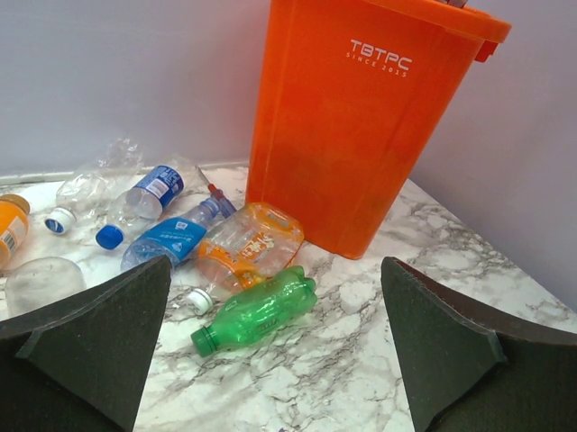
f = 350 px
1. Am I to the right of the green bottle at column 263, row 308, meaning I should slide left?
Yes
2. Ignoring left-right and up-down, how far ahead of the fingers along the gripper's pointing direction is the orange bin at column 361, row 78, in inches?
13.0 inches
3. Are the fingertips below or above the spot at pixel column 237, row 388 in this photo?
Above
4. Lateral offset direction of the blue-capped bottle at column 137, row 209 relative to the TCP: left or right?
Left
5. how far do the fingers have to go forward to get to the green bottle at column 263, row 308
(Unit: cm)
10.5 centimetres
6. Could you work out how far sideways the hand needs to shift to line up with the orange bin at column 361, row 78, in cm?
9.4 centimetres to the right
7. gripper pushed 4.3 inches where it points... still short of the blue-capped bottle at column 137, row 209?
Yes
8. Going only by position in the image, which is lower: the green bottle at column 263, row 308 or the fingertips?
The green bottle at column 263, row 308
